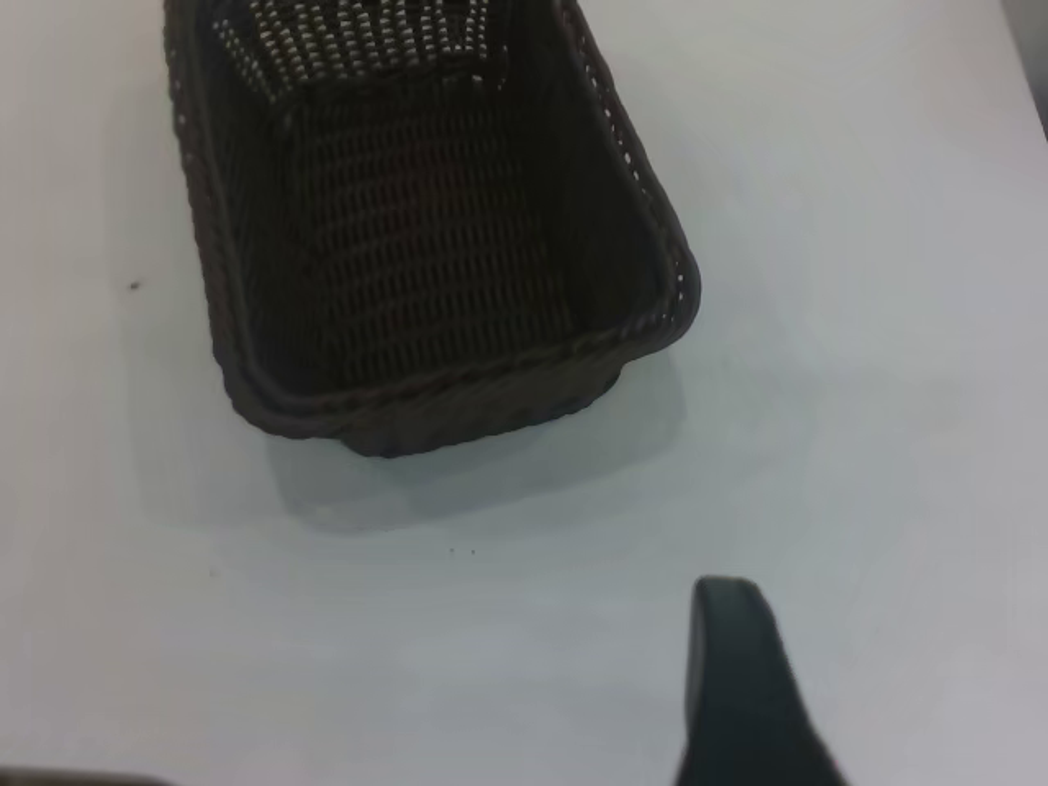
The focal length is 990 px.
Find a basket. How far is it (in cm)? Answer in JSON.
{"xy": [411, 230], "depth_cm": 53.2}
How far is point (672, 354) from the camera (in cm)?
50.2
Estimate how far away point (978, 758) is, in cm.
40.4
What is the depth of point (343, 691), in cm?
41.5
